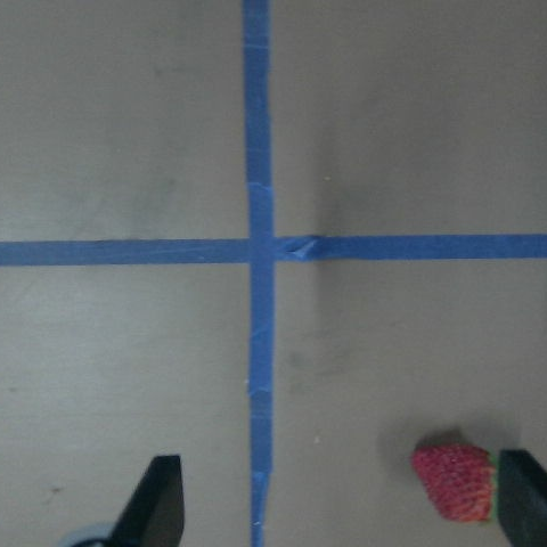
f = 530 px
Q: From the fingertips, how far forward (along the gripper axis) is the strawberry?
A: Estimated 5.1 cm.
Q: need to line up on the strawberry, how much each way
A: About 5.2 cm to the right and 2.8 cm down.
